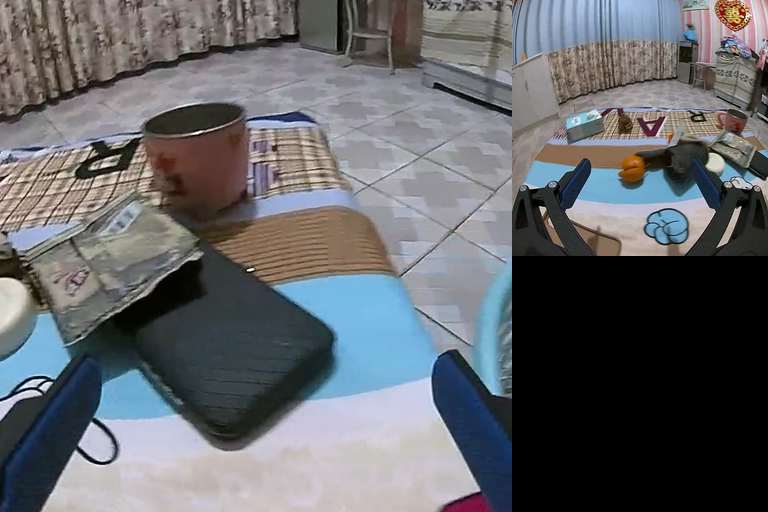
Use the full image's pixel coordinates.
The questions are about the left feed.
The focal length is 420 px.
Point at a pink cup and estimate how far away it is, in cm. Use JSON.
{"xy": [199, 158], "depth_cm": 27.2}
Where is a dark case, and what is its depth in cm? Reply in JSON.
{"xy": [236, 365], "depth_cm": 18.8}
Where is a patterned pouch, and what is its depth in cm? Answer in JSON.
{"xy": [114, 266], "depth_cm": 22.7}
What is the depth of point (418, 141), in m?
1.47
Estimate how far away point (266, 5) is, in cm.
260.8
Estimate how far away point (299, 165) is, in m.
0.37
